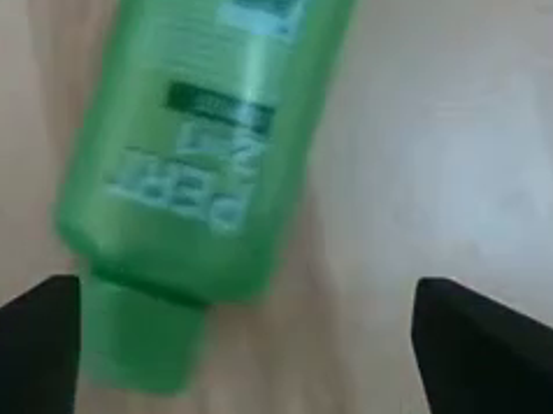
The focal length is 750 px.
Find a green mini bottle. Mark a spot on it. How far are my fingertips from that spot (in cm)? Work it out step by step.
Where the fingertips would meet: at (250, 308), depth ≈ 10.9 cm
Green mini bottle: at (217, 82), depth ≈ 11.5 cm
Forward = object depth − fingertip depth = 11.5 − 10.9 = 0.6 cm
Right of the fingertips ≈ -0.4 cm
Down from the fingertips ≈ -3.3 cm
Total distance = √(forward² + right² + down²) = √(0.6² + (-0.4)² + (-3.3)²) = 3.4 cm
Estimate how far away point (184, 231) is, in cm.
11.5
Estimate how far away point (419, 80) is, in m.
0.138
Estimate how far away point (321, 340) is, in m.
0.136
